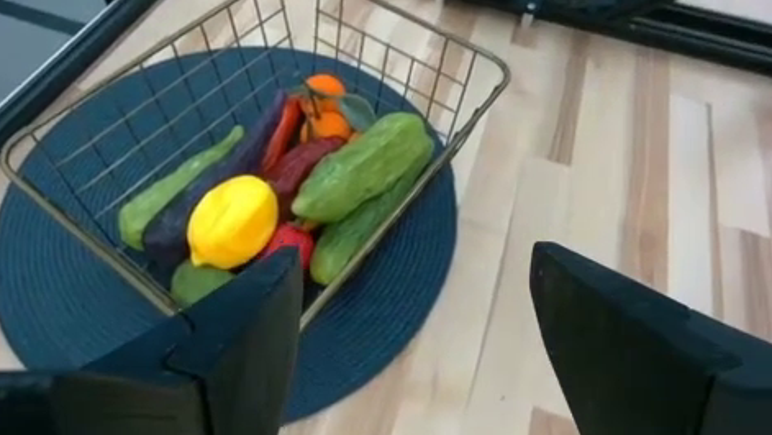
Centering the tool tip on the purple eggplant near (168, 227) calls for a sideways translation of 15 centimeters to the left.
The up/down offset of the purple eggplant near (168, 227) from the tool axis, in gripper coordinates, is 11 centimeters down.
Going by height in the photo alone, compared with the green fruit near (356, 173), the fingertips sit lower.
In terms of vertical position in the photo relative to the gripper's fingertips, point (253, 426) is further down.
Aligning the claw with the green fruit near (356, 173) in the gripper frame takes 2 centimeters to the left and 8 centimeters down.
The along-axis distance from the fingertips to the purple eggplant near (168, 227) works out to 25 centimeters.
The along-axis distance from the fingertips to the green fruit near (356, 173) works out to 27 centimeters.
